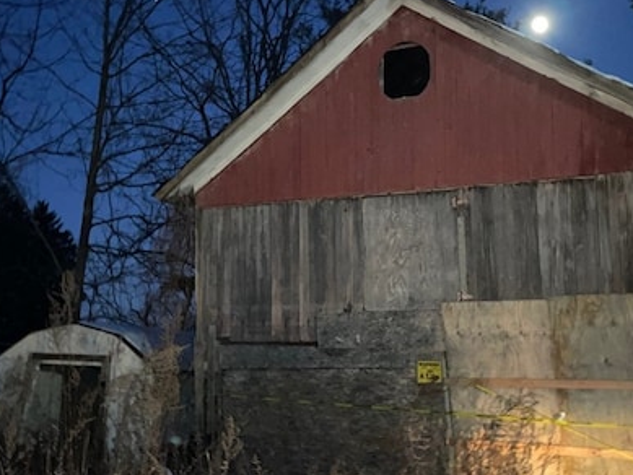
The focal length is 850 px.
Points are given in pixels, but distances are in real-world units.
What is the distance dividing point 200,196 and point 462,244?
378 centimetres

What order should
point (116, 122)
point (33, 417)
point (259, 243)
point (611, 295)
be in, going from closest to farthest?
point (611, 295)
point (259, 243)
point (33, 417)
point (116, 122)

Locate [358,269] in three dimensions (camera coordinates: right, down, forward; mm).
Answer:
(508, 377, 10191)

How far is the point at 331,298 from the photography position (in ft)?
34.0

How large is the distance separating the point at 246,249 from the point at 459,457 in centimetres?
380

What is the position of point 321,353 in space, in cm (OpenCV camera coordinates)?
(6, 140, 1034)

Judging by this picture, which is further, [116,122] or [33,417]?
[116,122]

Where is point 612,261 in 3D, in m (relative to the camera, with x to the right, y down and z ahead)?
(3.10, 0.25, 8.78)

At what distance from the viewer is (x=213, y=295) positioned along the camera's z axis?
11228 millimetres

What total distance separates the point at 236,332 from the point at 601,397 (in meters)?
4.60

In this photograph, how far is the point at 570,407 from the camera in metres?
8.84

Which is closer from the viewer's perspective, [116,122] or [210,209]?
[210,209]

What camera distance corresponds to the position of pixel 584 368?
8.80 metres

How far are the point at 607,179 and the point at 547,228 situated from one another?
2.69 feet

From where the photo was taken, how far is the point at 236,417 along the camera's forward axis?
1084 centimetres

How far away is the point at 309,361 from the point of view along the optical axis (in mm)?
10409

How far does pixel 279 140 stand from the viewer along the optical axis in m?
10.9

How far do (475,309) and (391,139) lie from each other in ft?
7.37

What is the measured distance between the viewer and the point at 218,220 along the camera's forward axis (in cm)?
1133

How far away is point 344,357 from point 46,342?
5.21 meters

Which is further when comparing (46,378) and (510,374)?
(46,378)

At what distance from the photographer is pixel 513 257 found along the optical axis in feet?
30.5

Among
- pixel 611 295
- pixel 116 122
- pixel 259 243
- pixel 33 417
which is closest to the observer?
pixel 611 295
